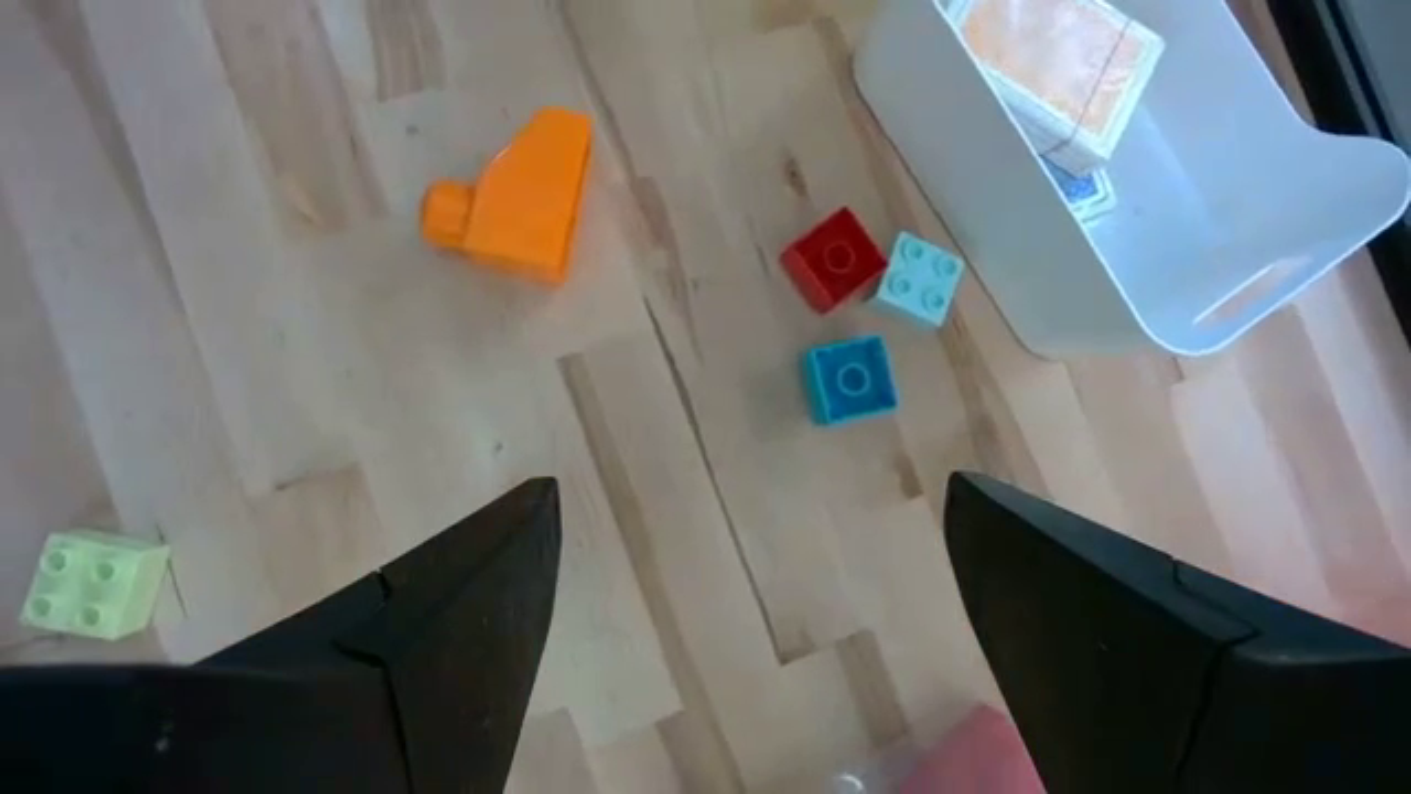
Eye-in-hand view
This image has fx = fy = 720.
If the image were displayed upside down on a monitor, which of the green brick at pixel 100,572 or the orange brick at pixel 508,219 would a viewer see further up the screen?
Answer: The green brick.
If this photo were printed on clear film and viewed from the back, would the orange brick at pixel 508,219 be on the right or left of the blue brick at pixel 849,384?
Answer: Right.
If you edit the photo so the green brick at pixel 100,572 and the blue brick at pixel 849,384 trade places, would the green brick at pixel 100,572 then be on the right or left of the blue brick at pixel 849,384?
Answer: Right.
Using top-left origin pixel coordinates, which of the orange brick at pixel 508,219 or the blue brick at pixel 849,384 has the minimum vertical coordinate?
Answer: The orange brick.
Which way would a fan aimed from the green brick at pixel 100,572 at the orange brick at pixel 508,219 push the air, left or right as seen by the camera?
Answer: Right.
